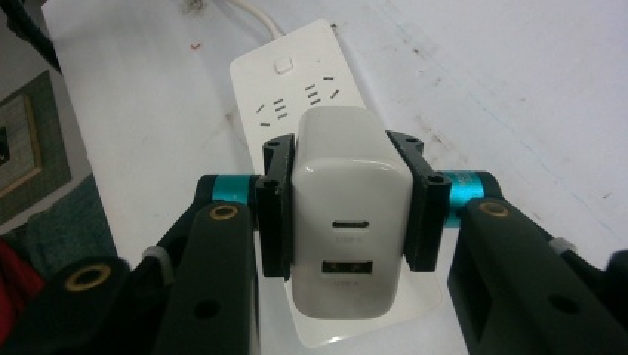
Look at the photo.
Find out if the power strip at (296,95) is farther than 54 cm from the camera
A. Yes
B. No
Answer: B
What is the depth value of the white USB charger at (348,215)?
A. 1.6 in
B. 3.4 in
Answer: B
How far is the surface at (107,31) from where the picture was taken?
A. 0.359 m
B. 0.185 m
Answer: A
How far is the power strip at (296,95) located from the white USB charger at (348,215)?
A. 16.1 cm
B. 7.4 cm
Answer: A
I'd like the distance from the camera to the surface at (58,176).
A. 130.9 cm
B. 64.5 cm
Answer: A
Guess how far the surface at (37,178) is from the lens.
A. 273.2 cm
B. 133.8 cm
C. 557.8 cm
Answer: B
